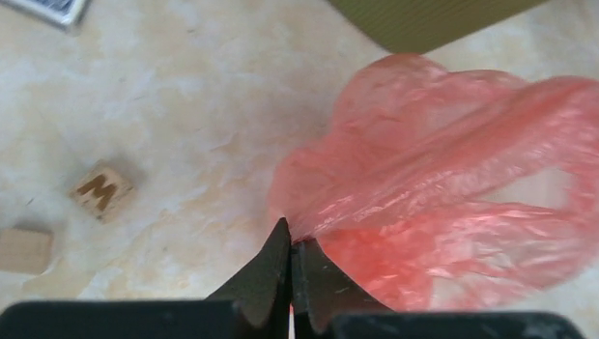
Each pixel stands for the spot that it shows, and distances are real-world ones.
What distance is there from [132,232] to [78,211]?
0.122 feet

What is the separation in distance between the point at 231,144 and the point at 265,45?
0.285ft

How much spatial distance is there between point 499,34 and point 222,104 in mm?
311

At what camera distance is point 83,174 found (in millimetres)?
279

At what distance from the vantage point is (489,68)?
1.418 ft

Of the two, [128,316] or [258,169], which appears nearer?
[128,316]

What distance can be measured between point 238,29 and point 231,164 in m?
0.109

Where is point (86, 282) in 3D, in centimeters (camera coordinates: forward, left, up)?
(27.3, 14.2, -7.5)

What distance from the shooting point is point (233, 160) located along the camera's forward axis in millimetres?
320

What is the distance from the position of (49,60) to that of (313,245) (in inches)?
10.02

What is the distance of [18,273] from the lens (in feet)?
0.849

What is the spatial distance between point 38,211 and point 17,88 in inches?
3.22

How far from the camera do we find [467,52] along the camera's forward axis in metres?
0.423

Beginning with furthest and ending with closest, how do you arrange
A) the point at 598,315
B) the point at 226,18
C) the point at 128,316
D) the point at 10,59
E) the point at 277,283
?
the point at 598,315
the point at 226,18
the point at 10,59
the point at 277,283
the point at 128,316

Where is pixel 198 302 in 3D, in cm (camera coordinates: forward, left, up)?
(3.3, 0.8, -1.1)

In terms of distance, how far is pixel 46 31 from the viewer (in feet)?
0.918

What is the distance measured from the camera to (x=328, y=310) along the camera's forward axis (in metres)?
0.075

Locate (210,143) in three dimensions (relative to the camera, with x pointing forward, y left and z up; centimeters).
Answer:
(31.4, 6.7, 2.0)

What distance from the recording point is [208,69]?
0.320 metres

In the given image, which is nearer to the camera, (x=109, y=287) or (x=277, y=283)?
(x=277, y=283)

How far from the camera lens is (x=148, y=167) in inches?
11.64

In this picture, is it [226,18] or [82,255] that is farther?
[226,18]

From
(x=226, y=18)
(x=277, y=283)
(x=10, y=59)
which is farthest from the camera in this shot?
(x=226, y=18)
